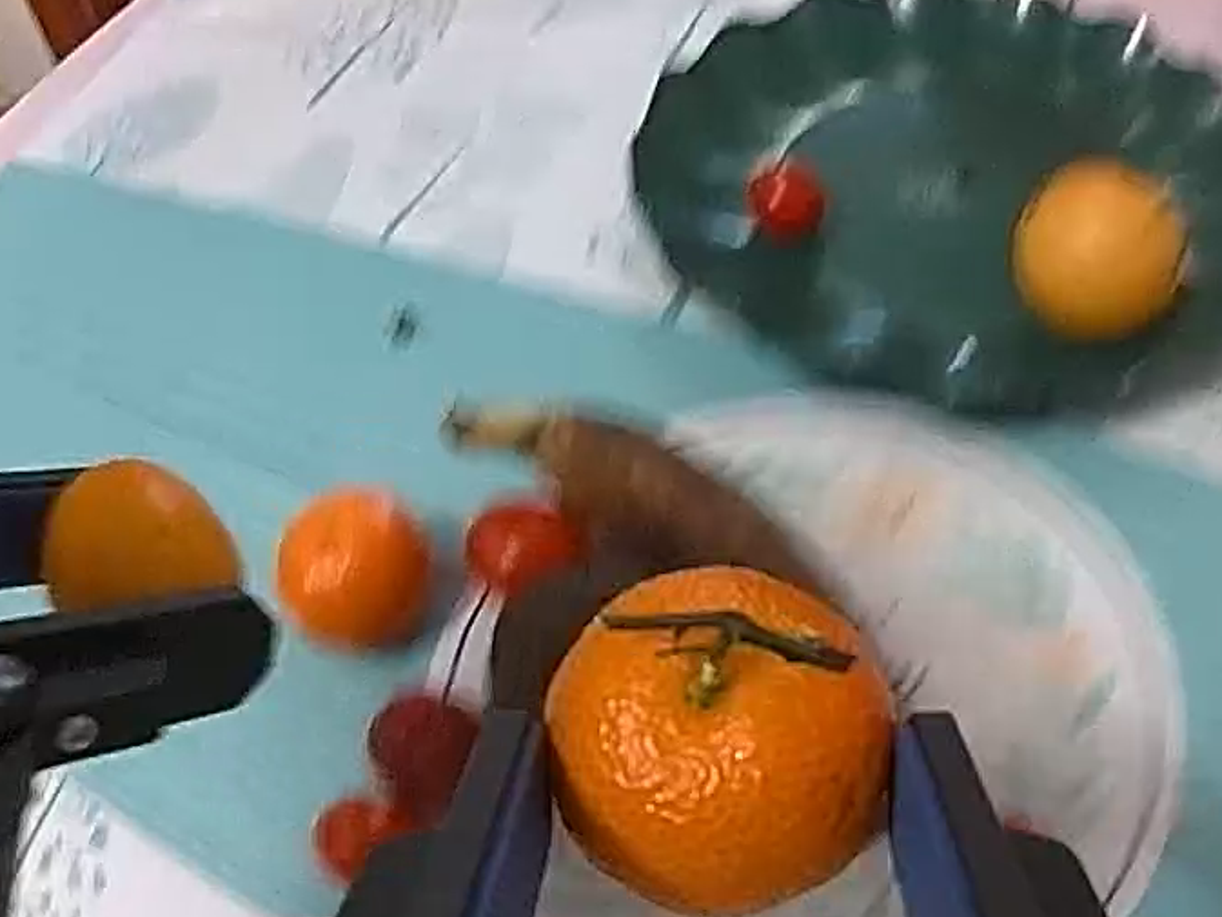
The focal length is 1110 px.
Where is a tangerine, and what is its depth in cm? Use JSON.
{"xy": [721, 741], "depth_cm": 10.7}
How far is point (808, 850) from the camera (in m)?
0.110
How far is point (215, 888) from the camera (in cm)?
26.7
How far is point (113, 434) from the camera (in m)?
0.371
